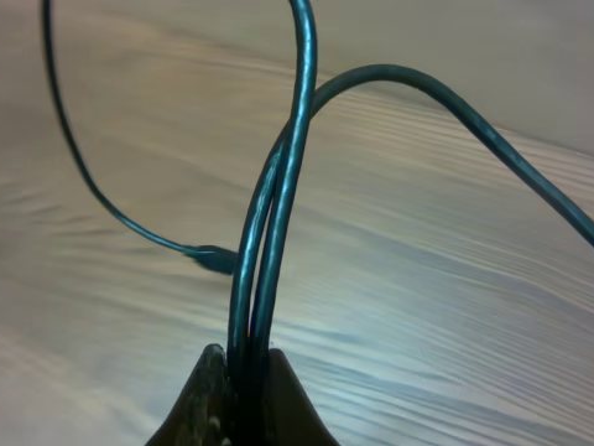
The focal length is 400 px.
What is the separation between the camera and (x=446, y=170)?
39.5 centimetres

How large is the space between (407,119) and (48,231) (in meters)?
0.367

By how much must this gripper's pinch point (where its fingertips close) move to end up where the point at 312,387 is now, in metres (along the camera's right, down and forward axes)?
(0.021, 0.091, 0.215)

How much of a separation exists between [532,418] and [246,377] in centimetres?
31.0

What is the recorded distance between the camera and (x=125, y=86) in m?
0.430

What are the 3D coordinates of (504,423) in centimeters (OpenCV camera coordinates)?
(14.9, 14.5, 30.5)

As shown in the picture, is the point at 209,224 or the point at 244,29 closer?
the point at 209,224

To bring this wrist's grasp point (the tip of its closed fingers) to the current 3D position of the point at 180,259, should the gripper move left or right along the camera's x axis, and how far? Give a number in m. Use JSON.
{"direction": "left", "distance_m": 0.094}

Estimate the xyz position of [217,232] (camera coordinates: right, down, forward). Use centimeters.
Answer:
(-7.3, 0.8, 35.9)

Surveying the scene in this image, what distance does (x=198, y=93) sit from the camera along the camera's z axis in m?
0.427

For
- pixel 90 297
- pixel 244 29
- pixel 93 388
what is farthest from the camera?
pixel 244 29

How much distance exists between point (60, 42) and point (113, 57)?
7.7 centimetres

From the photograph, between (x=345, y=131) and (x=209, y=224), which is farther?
(x=345, y=131)

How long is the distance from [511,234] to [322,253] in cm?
16.6

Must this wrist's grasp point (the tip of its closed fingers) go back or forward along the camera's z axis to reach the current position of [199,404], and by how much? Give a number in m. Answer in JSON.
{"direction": "back", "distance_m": 0.031}

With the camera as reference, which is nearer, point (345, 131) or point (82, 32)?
point (345, 131)

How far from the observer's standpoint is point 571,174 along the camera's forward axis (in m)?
0.397

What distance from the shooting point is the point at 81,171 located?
381mm

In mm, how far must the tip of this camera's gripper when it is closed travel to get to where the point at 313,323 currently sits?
241

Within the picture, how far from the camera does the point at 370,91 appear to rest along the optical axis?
43.4 centimetres

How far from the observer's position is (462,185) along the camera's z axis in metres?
0.388

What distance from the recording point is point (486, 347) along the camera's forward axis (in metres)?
0.328

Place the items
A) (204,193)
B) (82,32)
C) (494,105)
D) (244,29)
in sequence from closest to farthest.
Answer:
(204,193)
(494,105)
(244,29)
(82,32)

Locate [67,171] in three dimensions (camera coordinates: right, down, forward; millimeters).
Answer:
(-231, -52, 381)

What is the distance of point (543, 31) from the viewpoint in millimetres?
331

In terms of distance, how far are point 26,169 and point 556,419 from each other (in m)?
0.507

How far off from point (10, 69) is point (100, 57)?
108mm
